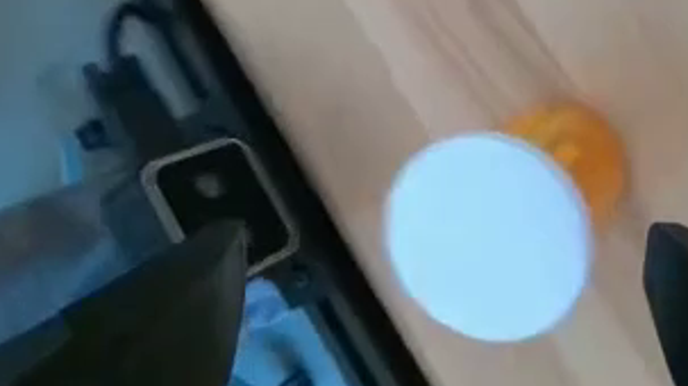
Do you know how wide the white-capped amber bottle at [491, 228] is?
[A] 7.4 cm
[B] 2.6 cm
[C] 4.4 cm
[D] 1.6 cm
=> C
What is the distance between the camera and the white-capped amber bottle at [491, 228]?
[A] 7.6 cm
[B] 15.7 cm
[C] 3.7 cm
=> B
